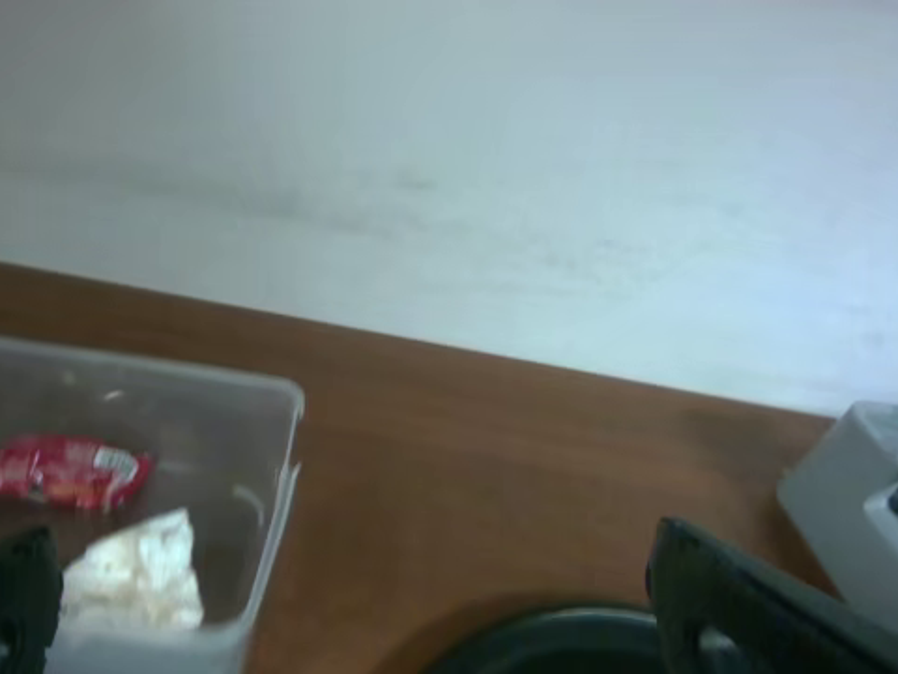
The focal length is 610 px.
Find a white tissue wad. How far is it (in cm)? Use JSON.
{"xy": [130, 586], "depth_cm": 36.3}
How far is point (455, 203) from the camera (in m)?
0.56
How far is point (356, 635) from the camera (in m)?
0.39
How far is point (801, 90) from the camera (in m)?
0.46
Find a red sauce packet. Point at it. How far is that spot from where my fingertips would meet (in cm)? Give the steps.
Where the fingertips would meet: pixel (353, 553), depth ≈ 9.5 cm
Red sauce packet: pixel (51, 468), depth ≈ 42.5 cm
Ahead = object depth - fingertip depth = 42.5 - 9.5 = 33.0 cm
Right of the fingertips ≈ -21.6 cm
Down from the fingertips ≈ 5.9 cm
Straight-line distance = sqrt(ahead^2 + right^2 + down^2) = sqrt(33.0^2 + (-21.6)^2 + 5.9^2) = 39.9 cm
